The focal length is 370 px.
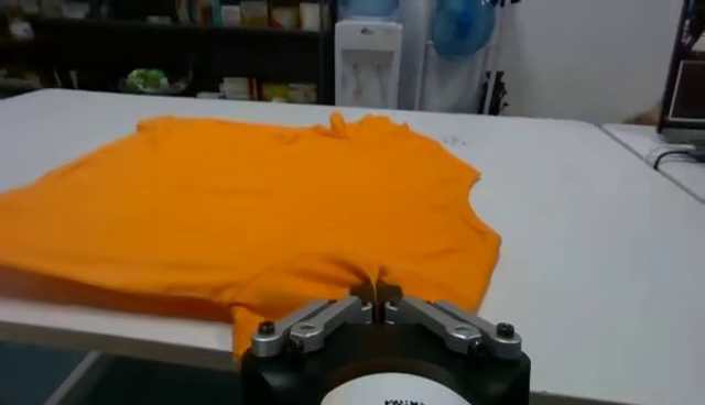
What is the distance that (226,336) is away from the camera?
0.855 ft

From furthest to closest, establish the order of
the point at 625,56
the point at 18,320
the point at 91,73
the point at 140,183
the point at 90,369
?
the point at 91,73
the point at 625,56
the point at 90,369
the point at 140,183
the point at 18,320

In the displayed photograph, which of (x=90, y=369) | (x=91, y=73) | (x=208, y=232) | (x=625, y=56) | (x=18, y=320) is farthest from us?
(x=91, y=73)

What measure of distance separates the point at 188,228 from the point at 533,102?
2.03m

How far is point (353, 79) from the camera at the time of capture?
1.67 metres

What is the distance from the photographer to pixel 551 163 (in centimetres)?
53.5

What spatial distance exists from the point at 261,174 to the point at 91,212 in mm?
190

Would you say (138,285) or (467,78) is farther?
(467,78)

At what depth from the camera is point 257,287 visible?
0.894ft

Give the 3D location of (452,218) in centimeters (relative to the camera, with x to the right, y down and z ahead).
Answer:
(10.3, 1.3, 39.4)

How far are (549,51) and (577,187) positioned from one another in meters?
1.70

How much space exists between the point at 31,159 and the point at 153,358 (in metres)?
0.43

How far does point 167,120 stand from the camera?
2.077 ft

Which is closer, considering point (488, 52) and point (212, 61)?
point (488, 52)

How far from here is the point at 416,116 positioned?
71.5 centimetres

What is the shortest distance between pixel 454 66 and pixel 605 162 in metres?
1.53

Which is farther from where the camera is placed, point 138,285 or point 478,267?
point 478,267

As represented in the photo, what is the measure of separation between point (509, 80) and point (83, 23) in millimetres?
2206

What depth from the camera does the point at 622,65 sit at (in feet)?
5.95

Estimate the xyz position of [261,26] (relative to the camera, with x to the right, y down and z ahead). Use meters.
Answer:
(-0.469, -0.887, 1.792)

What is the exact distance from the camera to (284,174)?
482 mm

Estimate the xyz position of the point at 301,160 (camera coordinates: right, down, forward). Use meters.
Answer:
(-0.079, -0.066, 0.522)

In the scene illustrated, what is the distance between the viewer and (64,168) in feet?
1.55
